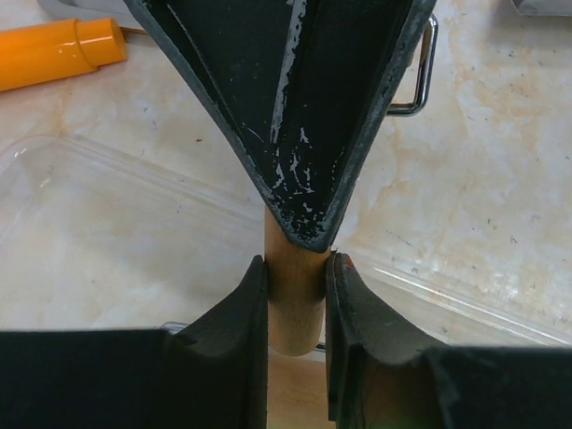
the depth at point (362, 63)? I'd estimate 8.7 centimetres.
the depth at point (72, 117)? I'd estimate 25.8 centimetres.
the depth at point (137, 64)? I'd estimate 26.7 centimetres.
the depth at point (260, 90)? I'd estimate 9.7 centimetres.
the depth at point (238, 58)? I'd estimate 9.5 centimetres.
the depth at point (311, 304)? I'd estimate 14.0 centimetres.
